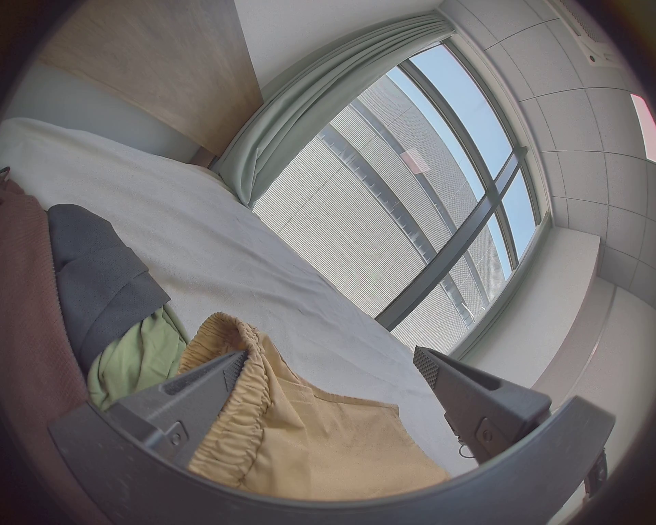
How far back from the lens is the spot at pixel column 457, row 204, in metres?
1.269 m
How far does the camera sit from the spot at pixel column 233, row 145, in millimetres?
738 mm
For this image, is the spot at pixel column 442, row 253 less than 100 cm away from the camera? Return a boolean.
False
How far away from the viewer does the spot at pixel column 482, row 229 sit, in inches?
50.3 in
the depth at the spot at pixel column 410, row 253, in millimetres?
1304 mm
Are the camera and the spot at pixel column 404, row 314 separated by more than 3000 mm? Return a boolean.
False
